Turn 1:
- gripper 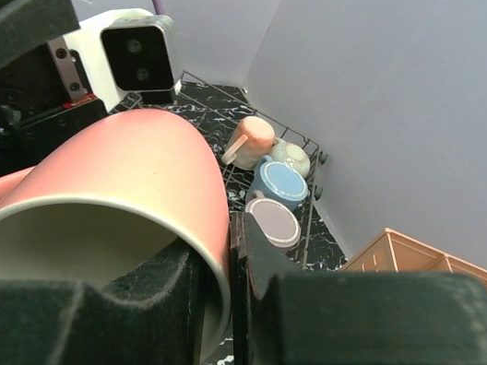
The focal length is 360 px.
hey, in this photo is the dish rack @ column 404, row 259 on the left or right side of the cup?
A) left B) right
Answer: B
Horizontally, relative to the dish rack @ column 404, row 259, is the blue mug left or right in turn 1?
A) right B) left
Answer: B
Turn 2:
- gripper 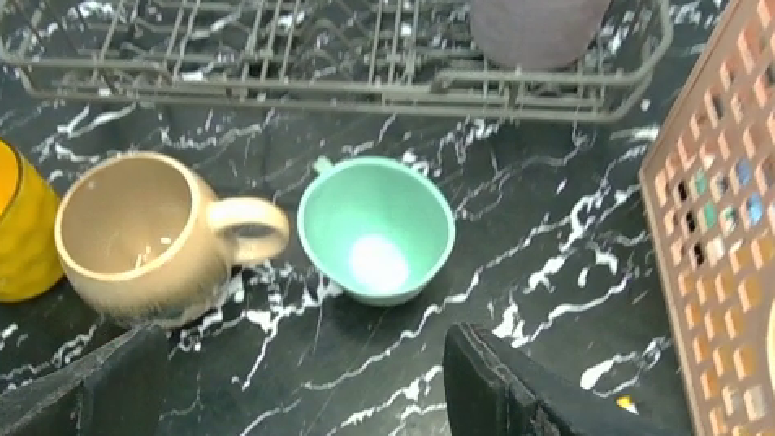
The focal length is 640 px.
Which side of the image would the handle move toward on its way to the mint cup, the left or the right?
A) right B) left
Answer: A
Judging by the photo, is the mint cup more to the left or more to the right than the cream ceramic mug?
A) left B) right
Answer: B
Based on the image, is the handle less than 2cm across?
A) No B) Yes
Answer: A
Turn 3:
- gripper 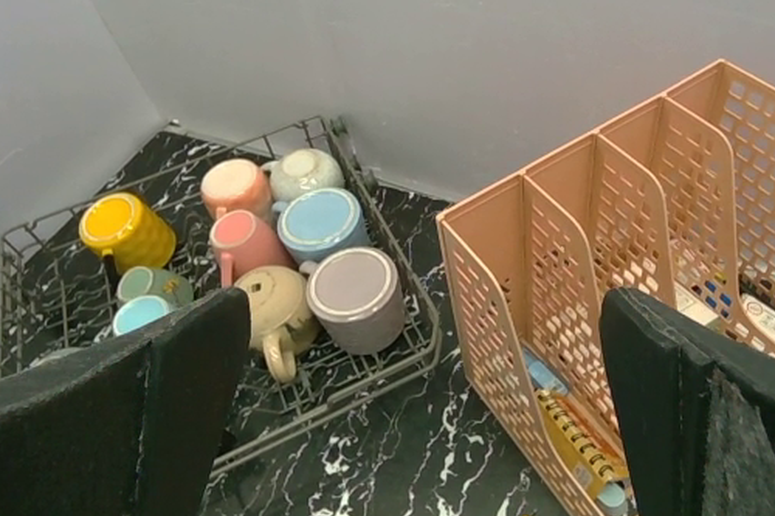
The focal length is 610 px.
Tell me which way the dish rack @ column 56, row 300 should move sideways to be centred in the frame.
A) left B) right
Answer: B
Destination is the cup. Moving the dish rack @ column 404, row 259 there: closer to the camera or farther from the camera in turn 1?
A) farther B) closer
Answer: A
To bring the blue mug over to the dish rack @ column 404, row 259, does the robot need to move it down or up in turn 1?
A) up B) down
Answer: B
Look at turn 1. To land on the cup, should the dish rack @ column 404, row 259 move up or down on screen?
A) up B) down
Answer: A
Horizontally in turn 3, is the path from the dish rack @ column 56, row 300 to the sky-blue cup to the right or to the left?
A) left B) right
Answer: B
